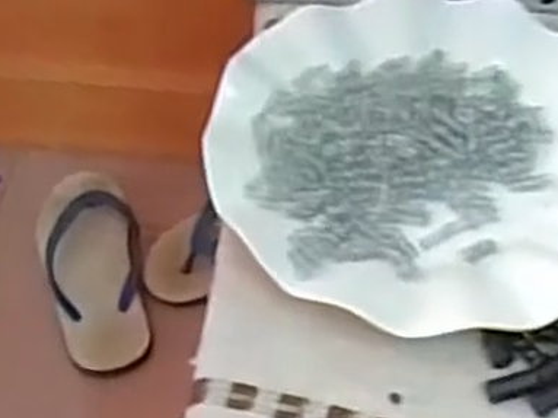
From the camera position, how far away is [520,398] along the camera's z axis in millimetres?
366

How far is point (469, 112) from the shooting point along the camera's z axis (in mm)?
438

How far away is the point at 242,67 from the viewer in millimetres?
445

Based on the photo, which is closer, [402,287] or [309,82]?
[402,287]

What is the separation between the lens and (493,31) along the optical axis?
46.7 cm

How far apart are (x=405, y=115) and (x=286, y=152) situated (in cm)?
5.6

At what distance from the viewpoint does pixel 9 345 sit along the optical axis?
93.6 centimetres

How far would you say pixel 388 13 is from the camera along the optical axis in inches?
18.49

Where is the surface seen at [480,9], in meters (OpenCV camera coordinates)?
(0.094, -0.093, 0.470)

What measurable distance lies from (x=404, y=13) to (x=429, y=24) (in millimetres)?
12

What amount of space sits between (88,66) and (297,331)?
64.5cm

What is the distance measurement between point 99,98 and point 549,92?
0.616 metres

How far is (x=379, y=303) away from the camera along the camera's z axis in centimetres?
37.6

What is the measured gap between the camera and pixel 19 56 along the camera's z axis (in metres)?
0.962

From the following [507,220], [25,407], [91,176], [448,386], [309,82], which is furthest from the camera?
[91,176]

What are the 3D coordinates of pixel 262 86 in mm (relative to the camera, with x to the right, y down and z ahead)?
(-7, -54, 443)

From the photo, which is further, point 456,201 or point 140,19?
point 140,19

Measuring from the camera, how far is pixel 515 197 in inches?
16.46

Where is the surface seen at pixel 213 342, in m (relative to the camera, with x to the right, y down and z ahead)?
(-0.025, 0.052, 0.388)

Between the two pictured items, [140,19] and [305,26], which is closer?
[305,26]

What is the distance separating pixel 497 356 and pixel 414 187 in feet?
0.272

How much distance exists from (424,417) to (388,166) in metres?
0.111

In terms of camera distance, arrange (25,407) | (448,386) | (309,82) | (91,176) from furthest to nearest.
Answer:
1. (91,176)
2. (25,407)
3. (309,82)
4. (448,386)
